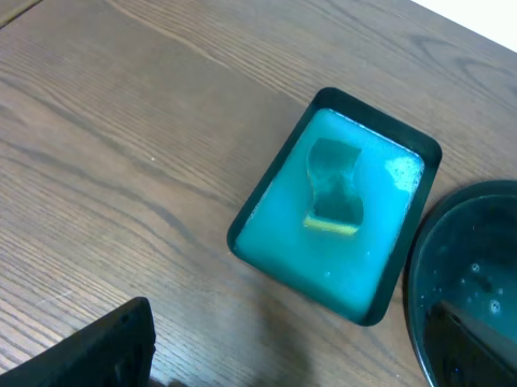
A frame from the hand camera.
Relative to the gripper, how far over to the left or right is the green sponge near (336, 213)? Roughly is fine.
2 inches to the right to line up with the green sponge near (336, 213).

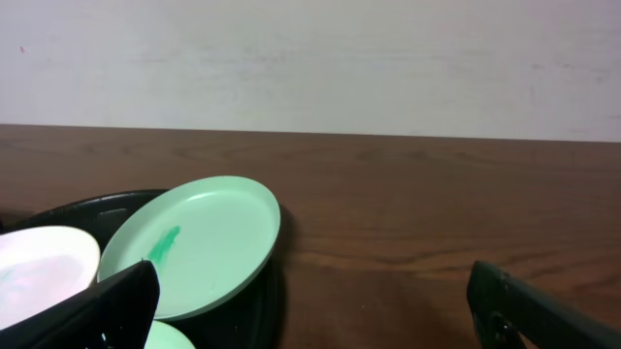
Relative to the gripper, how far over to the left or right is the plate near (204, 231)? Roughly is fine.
5 inches to the left to line up with the plate near (204, 231).

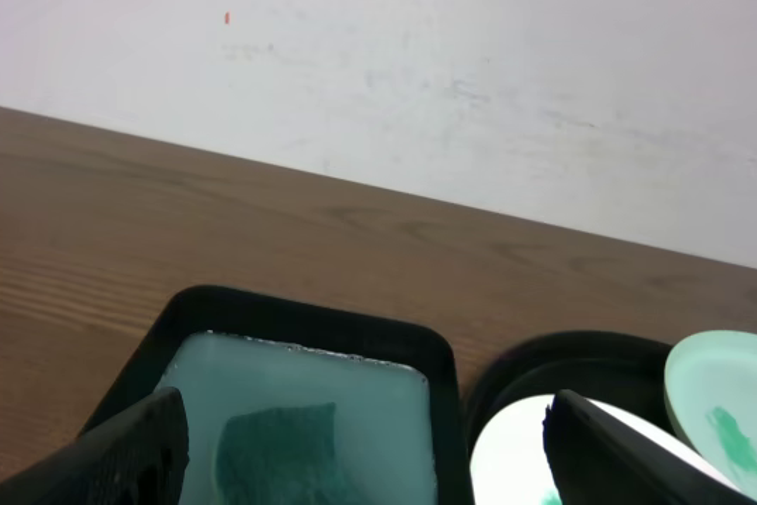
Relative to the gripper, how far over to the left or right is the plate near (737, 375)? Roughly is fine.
12 inches to the right to line up with the plate near (737, 375).

